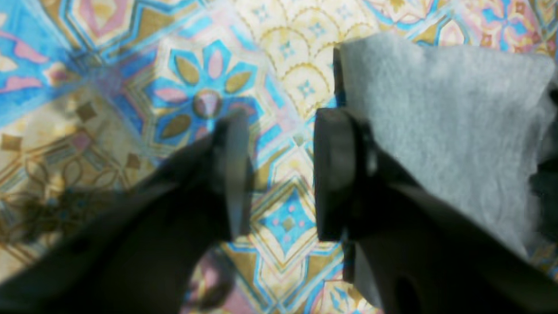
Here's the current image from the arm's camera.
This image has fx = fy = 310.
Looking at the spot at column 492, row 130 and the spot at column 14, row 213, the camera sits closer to the spot at column 14, row 213.
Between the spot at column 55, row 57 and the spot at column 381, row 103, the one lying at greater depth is the spot at column 381, row 103.
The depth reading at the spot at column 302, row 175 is 0.206 meters.
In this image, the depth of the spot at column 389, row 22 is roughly 0.233 meters.
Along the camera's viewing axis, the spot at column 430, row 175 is 0.224 meters out.
